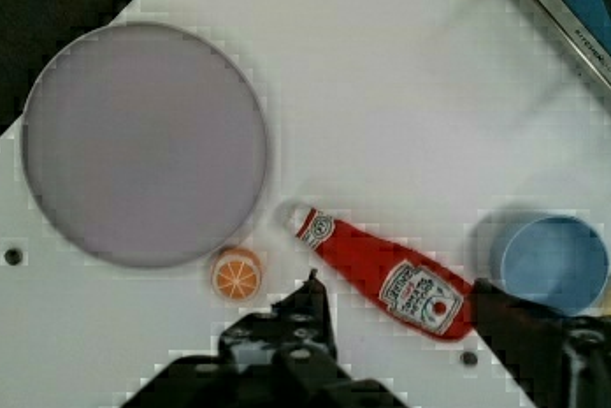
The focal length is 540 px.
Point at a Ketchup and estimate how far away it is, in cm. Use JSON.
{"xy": [381, 273], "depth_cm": 53.3}
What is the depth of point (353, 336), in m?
0.55
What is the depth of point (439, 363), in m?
0.56
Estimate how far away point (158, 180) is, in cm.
55.5
